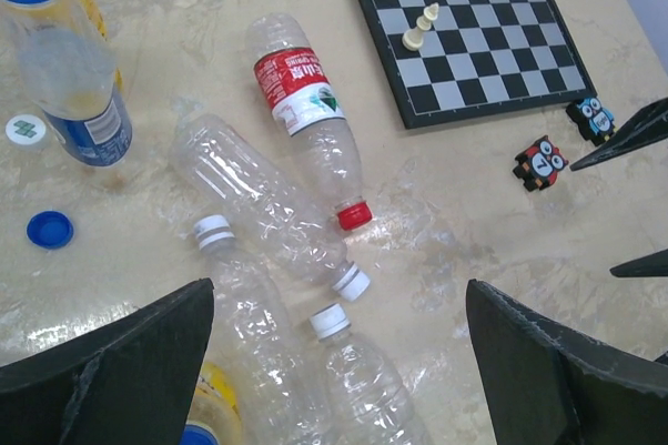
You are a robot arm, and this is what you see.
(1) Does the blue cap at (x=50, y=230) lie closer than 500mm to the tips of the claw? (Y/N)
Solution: Y.
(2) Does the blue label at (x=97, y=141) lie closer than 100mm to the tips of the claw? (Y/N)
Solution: N.
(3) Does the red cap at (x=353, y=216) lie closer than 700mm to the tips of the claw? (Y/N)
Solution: Y.
